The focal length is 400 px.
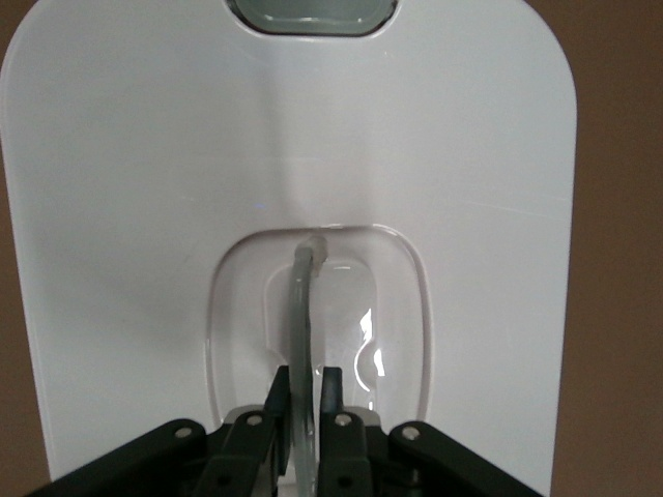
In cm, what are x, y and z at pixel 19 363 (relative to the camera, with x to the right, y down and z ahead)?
(-13.8, 4.9, 17.4)

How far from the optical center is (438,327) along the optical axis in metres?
0.209

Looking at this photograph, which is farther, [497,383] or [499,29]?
[497,383]

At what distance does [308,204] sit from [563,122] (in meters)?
0.124

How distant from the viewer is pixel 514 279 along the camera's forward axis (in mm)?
203

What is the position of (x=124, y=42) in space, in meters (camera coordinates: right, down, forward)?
(-0.077, -0.077, 0.146)

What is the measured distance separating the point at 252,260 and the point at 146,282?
4.8 centimetres

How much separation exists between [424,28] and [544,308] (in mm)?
146

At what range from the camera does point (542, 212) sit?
0.193m

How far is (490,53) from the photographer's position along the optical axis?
0.172 m

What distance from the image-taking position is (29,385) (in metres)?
0.176

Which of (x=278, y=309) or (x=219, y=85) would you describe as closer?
(x=219, y=85)

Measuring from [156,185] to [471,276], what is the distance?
156 millimetres

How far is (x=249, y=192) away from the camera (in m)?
0.180

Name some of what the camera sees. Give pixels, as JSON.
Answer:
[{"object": "thin clear handle", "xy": [301, 310]}]

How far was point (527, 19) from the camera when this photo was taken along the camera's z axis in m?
0.171

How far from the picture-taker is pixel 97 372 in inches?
7.05

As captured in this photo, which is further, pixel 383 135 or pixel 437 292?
pixel 437 292
